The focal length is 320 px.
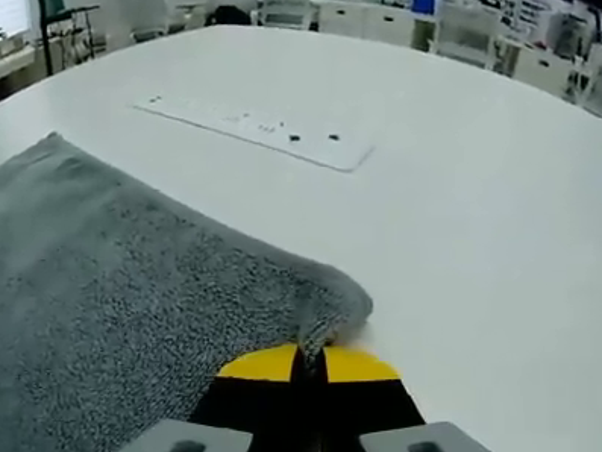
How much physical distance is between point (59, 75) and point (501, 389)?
2.820ft

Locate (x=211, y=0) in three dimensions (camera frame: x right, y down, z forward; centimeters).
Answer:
(-78.0, -193.9, 221.3)

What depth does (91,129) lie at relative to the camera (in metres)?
0.285

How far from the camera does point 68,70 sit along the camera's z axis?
54.3 cm

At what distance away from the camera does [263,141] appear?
263 millimetres

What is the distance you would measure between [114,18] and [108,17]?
0.153 metres

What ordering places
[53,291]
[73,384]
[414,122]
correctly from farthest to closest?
[414,122] > [53,291] > [73,384]

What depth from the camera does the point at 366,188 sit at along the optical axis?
0.218 m

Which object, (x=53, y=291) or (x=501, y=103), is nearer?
(x=53, y=291)

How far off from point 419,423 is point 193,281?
110 millimetres

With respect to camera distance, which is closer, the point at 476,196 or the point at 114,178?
the point at 114,178

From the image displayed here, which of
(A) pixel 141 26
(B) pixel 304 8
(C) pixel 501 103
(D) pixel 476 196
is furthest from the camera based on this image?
(A) pixel 141 26

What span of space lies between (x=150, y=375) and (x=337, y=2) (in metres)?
2.734

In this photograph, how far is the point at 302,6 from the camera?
7.251ft

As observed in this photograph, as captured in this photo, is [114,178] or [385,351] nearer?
[385,351]

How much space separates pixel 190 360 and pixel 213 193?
0.401 feet

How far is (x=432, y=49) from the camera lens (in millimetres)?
1970

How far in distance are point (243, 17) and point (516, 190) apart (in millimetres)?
2508

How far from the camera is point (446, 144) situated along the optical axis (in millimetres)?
278

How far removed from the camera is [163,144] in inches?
10.09

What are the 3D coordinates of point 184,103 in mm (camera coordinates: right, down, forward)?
(-133, -137, 329)

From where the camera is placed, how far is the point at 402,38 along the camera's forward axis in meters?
2.000

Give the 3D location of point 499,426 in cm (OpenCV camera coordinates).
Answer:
(8.4, 8.7, 9.7)
